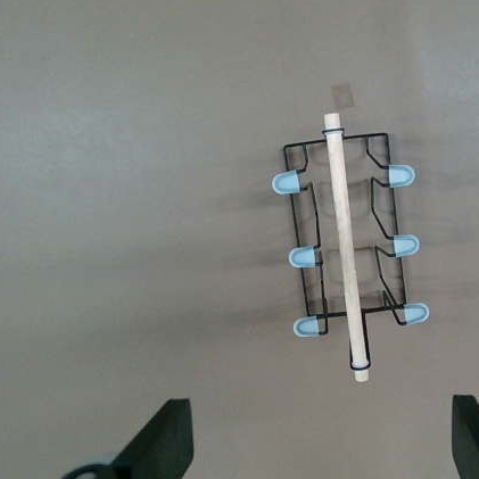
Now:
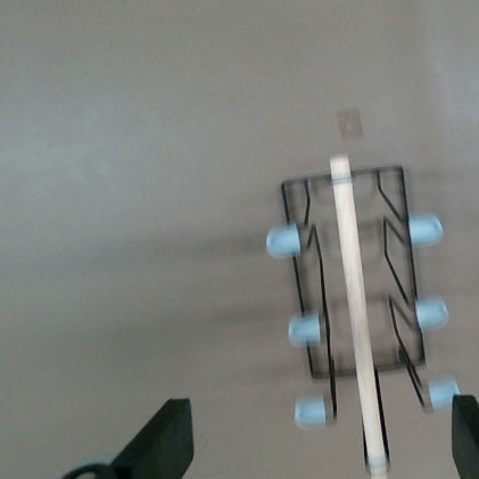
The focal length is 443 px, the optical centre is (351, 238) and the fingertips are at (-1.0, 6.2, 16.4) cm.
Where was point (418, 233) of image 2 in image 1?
[395, 175]
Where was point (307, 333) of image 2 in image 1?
[304, 259]
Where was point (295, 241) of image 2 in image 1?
[295, 182]
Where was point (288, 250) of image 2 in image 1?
[290, 191]
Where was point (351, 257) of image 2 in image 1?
[340, 195]
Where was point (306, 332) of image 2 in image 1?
[303, 258]
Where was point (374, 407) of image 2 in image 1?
[359, 321]
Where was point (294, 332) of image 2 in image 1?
[293, 258]
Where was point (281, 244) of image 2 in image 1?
[284, 184]
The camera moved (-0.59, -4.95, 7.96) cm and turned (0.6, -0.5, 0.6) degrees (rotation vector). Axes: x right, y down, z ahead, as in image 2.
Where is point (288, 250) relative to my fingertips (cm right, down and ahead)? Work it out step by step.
Match in image 1: (290, 191)
Lens distortion: small
With the camera's turn undone = (290, 191) rotated by (-0.6, 0.5, -0.6) degrees = (294, 196)
Shift in y = 196 − 250 = -54 px
Pixels from centre = 196 − 238 = -42 px
Depth = (focal length × move down − pixels from centre × move ahead) ÷ shift = (443 × (-4.95) − (-42) × 7.96) ÷ (-54) = (-2192.85 − (-334.32)) ÷ (-54) = -1858.53 ÷ (-54) = 34.4 cm
Right of the camera = (x − centre x) × depth ÷ focal length = (288 − 351) × 34.4 ÷ 443 = -4.9 cm
Down from the camera = (y − centre y) × depth ÷ focal length = (250 − 238) × 34.4 ÷ 443 = 0.9 cm
From the fingertips = (right, down, depth) − fingertips = (-4.9, 0.9, 34.4) − (-1.0, 6.2, 16.4) = (-3.9, -5.3, 18.0) cm
Would closing now pinch that exact spot? no
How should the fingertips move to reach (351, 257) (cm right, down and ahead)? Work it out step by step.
Match in image 1: (340, 195)
Lens distortion: small
With the camera's turn undone = (340, 195) rotated by (-0.6, 0.5, -0.6) degrees = (343, 200)
Shift in y = 200 − 257 = -57 px
Pixels from centre = 200 − 238 = -38 px
Depth = (focal length × move down − pixels from centre × move ahead) ÷ shift = (443 × (-4.95) − (-38) × 7.96) ÷ (-57) = (-2192.85 − (-302.48)) ÷ (-57) = -1890.37 ÷ (-57) = 33.2 cm
Right of the camera = (x − centre x) × depth ÷ focal length = (351 − 351) × 33.2 ÷ 443 = 0.0 cm
Down from the camera = (y − centre y) × depth ÷ focal length = (257 − 238) × 33.2 ÷ 443 = 1.4 cm
From the fingertips = (right, down, depth) − fingertips = (0.0, 1.4, 33.2) − (-1.0, 6.2, 16.4) = (1.0, -4.8, 16.8) cm
Would closing now pinch that exact spot? no
